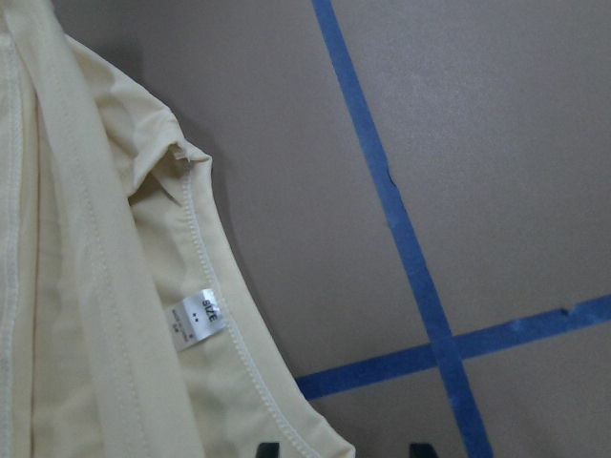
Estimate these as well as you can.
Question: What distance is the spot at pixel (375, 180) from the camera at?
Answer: The depth is 8.4 inches.

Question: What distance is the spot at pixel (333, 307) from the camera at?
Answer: The depth is 7.8 inches.

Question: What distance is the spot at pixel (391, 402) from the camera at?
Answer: The depth is 7.2 inches.

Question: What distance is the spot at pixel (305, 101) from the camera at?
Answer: The depth is 9.1 inches.

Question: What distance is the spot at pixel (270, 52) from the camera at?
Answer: The depth is 9.6 inches.

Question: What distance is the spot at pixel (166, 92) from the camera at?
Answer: The depth is 9.7 inches.

